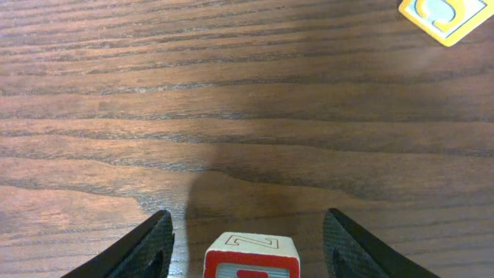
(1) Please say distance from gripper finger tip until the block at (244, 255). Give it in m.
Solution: 0.018 metres
